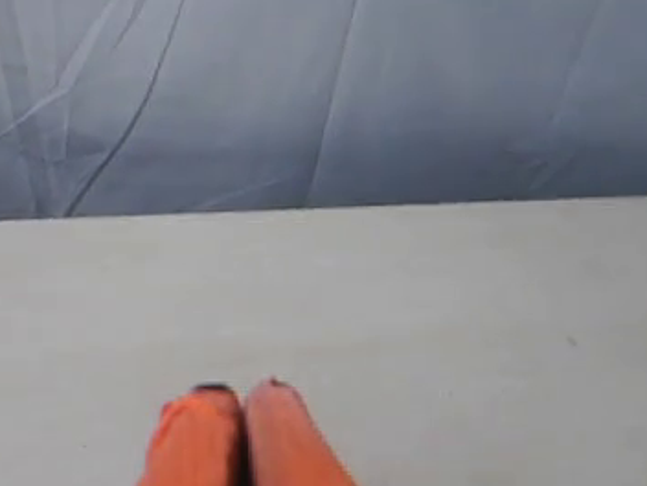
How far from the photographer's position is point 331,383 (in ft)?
2.135

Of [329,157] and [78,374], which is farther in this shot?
[329,157]

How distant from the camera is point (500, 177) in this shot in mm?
995

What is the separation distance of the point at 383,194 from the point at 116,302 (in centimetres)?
36.9

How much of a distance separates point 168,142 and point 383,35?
0.712 feet

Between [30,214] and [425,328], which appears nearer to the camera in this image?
[425,328]

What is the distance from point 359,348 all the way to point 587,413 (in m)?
0.171

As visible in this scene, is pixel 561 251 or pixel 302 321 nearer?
pixel 302 321

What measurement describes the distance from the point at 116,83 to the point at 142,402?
0.987ft

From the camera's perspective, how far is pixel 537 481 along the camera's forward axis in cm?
63.0

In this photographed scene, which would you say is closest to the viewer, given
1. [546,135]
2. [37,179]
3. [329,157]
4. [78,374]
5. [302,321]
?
[78,374]

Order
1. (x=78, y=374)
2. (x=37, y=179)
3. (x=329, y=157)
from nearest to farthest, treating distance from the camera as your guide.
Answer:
1. (x=78, y=374)
2. (x=37, y=179)
3. (x=329, y=157)

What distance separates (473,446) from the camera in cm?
63.9

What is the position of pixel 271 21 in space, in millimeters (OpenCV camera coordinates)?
(-45, -190, 771)

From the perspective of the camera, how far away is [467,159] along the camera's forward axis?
0.957m

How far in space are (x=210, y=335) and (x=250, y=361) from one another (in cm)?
3.7

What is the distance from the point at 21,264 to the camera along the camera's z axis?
2.189 feet

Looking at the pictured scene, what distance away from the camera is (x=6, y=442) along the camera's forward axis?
0.543 metres

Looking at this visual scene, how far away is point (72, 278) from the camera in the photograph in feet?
2.194

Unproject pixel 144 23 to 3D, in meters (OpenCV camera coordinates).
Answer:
(-0.148, -0.183, 0.736)

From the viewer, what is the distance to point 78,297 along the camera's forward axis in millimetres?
655

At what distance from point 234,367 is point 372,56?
0.336 m

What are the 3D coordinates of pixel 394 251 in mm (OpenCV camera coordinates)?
(60, 7, 791)
